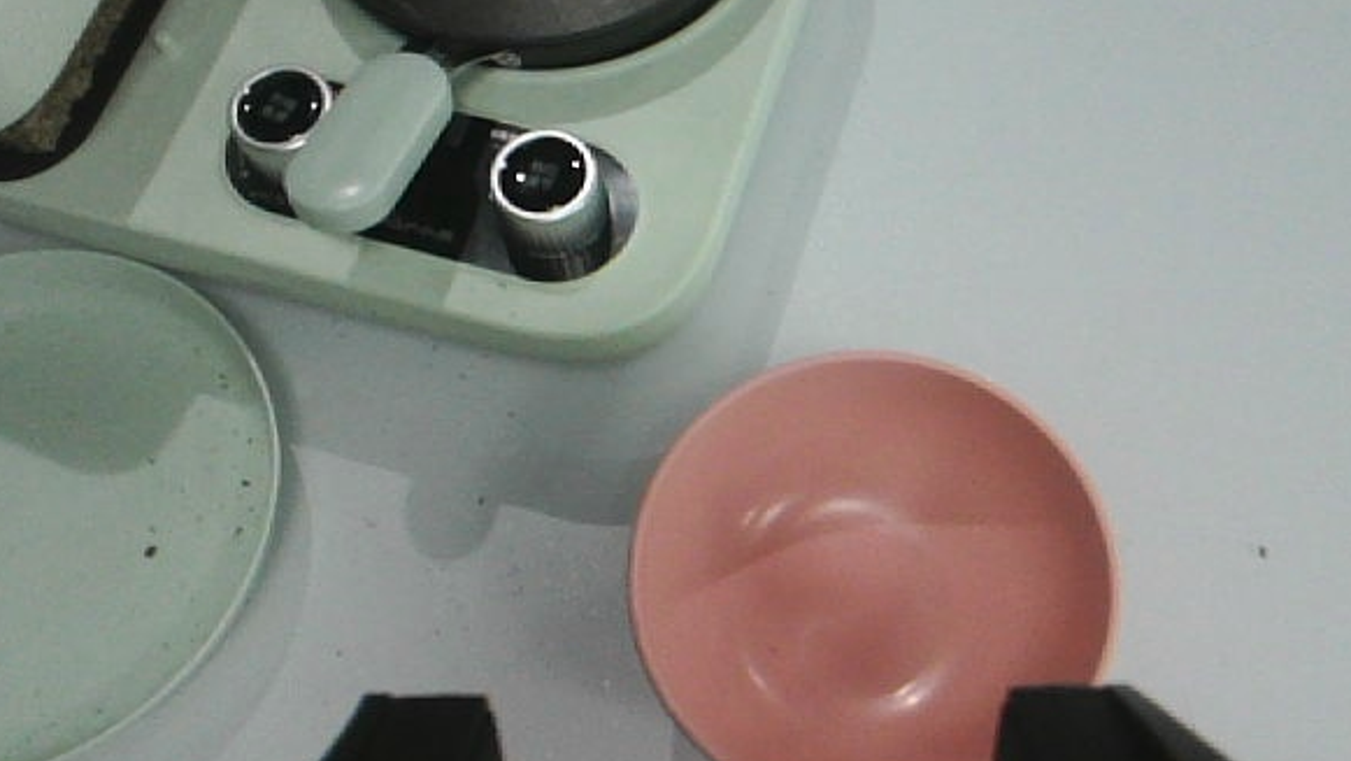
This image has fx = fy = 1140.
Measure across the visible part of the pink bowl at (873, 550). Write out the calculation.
Physical size: about 13.4 cm
Edges: (702, 747), (1028, 415)
Size in pixels = sqrt((1028 - 702)^2 + (747 - 415)^2) = 465 px
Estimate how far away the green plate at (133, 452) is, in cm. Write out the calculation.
Physical size: about 15.5 cm
Edges: (132, 264), (132, 715)
Size in pixels = 715 - 264 = 451 px
Depth = focal length * physical size / size in pixels = 1140 * 15.5 / 451 = 39.2 cm
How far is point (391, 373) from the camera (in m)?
0.41
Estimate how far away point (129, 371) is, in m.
0.41
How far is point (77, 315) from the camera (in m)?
0.41
